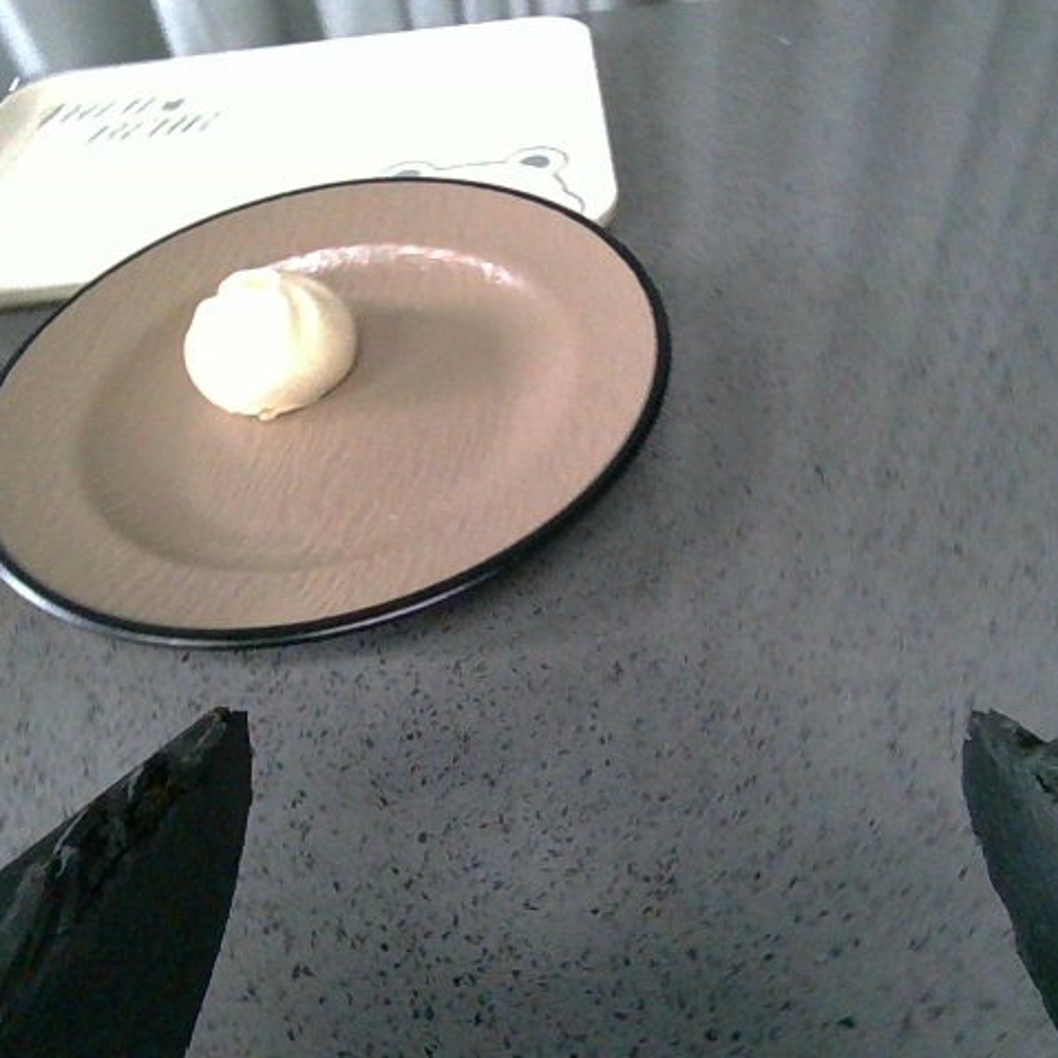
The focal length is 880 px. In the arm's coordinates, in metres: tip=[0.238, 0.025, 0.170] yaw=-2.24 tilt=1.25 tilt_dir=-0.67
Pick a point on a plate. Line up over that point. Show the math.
Plate: pixel (151, 515)
Where the gripper would land: (552, 1013)
Error right in the image ~ -0.122 m
Error up in the image ~ 0.137 m
Image right, in the arm's axes = (cos(yaw), sin(yaw)) = (cos(-2.24), sin(-2.24)) = (-0.620, -0.784)
Image up, in the arm's axes = (-sin(yaw), cos(yaw)) = (0.784, -0.620)
Move = error right * image right + error up * image up = -0.122 * (-0.620, -0.784) + 0.137 * (0.784, -0.620) = (0.183, 0.011) m
New position = tip + move = (0.238, 0.025) + (0.183, 0.011) = (0.421, 0.036) m
Length of the move = sqrt(0.183**2 + 0.011**2) = 0.183 m
Already lined up (within 0.02 m)? 0.183 >= 0.02, so no
